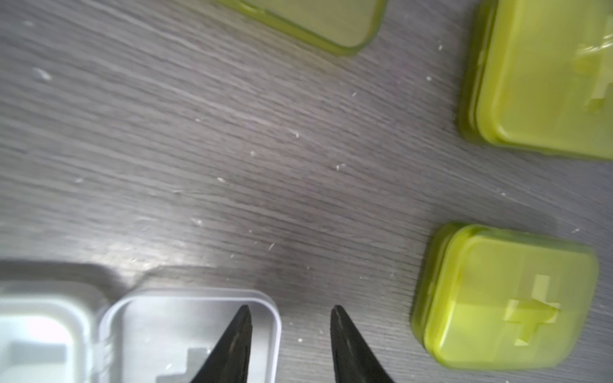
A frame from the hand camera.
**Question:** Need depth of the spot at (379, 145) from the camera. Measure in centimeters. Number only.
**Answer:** 10.2

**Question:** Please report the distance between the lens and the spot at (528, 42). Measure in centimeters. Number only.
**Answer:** 9.3

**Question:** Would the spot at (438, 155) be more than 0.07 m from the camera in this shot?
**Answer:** yes

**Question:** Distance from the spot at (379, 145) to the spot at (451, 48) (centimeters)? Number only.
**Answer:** 5.5

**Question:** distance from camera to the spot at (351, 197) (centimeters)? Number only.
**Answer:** 10.4

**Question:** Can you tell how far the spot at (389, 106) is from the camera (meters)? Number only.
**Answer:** 0.100

